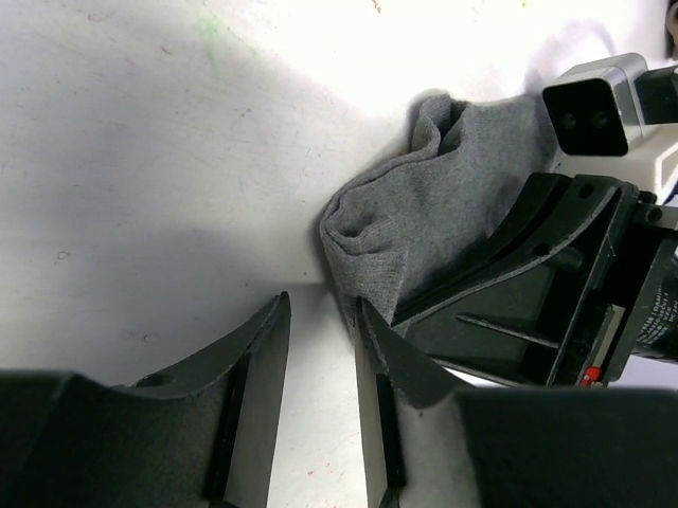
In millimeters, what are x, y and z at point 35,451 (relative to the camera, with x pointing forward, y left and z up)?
(31, 23, -15)

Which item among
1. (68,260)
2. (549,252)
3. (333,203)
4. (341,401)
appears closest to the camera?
(68,260)

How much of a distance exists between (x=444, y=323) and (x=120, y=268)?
0.131m

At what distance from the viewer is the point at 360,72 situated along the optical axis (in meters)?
0.145

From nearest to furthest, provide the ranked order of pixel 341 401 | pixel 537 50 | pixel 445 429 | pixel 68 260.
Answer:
pixel 445 429, pixel 68 260, pixel 341 401, pixel 537 50

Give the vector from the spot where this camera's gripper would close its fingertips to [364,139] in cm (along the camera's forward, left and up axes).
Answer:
(0.7, -1.6, 6.2)

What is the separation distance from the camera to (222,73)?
112 millimetres

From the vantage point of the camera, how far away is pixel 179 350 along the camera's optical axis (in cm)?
12.9

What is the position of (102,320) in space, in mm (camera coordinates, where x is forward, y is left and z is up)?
(110, 63, -17)

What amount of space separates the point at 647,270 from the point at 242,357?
174 mm

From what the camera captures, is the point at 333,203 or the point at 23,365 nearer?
the point at 23,365

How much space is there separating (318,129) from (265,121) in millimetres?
21

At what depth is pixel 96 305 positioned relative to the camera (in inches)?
4.23

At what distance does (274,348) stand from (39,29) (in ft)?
0.290

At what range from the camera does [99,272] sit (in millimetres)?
105

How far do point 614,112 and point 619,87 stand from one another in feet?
0.036

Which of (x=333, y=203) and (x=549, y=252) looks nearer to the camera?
(x=333, y=203)

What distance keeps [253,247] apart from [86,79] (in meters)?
0.064

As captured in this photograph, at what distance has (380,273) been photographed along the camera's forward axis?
0.165 metres

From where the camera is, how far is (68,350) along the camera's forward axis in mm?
106

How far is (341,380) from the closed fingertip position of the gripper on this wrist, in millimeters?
59

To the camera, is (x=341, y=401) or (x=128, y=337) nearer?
(x=128, y=337)

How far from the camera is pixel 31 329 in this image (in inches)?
3.89

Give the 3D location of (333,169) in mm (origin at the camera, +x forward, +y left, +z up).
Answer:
(150, 2, 31)

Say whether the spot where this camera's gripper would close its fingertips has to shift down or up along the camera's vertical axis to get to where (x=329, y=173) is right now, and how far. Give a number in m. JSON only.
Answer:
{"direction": "up", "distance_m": 0.048}

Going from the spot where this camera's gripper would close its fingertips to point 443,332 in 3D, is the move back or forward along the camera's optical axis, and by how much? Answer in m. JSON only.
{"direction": "forward", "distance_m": 0.035}

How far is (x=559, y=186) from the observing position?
199mm
